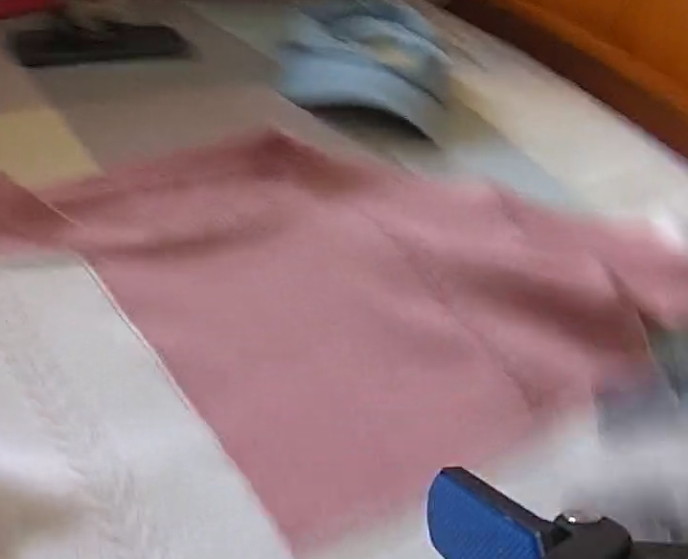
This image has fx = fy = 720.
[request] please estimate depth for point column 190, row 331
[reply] The depth is 0.328 m.
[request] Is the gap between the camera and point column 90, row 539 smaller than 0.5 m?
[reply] Yes.
